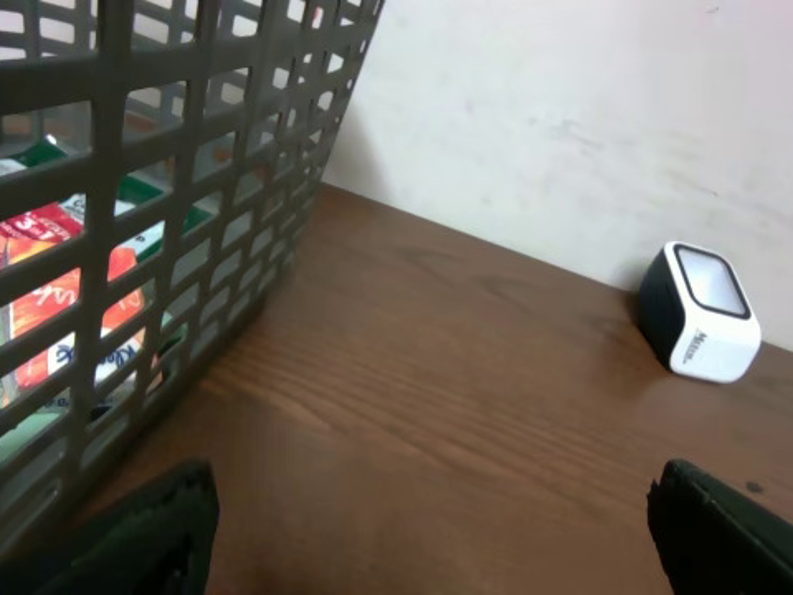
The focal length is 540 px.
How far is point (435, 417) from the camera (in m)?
0.357
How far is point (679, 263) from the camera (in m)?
0.528
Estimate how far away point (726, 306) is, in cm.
50.8
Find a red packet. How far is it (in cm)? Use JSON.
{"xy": [53, 222], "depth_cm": 29.4}
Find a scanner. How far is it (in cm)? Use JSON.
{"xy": [699, 314], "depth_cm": 48.7}
